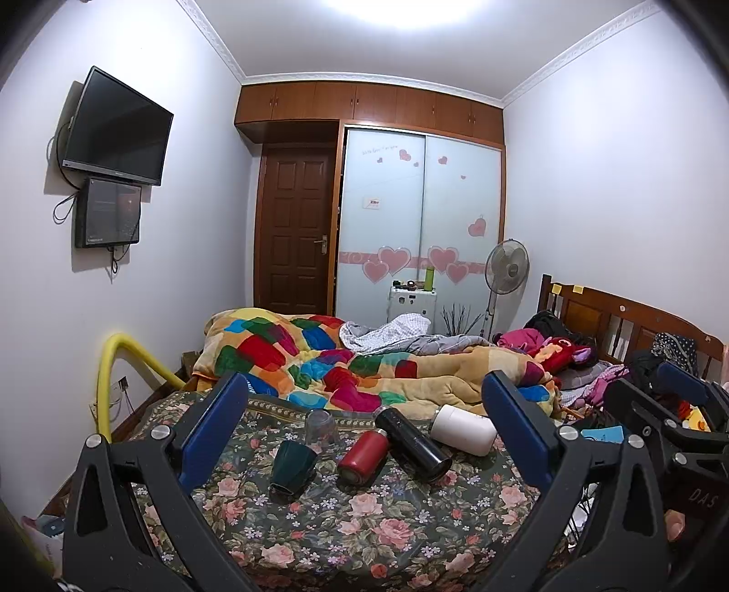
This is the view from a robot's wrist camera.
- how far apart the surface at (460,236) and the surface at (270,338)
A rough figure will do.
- They're about 1.9m apart.
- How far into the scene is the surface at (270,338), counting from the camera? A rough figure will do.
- Approximately 1.0m.
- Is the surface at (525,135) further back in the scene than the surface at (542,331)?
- yes
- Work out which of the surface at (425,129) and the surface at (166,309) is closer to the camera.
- the surface at (166,309)
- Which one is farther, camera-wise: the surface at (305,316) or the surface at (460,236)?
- Looks like the surface at (460,236).
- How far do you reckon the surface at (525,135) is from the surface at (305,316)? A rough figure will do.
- Around 2.2m.
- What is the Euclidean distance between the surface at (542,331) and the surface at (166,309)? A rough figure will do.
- I get 2.3m.
